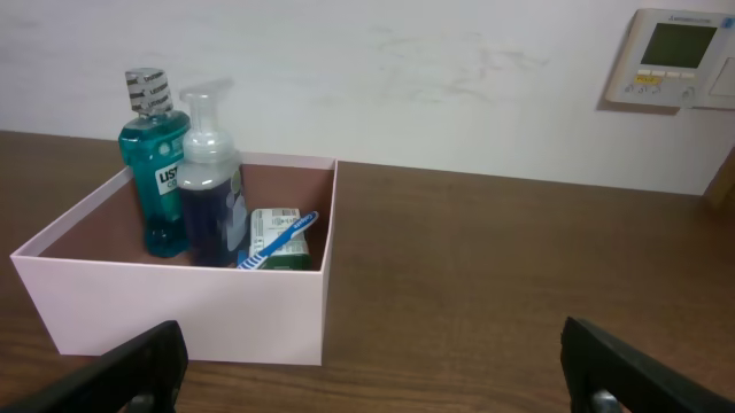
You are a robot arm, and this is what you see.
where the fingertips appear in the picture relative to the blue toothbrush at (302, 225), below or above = Below
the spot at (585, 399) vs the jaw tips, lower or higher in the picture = Lower
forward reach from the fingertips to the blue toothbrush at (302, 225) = 27 centimeters
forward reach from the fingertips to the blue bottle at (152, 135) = 24 centimeters
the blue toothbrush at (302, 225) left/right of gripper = Left
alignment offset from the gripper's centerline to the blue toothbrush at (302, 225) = Left 7 centimeters, then down 11 centimeters
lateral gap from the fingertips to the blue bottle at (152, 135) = Left 18 centimeters
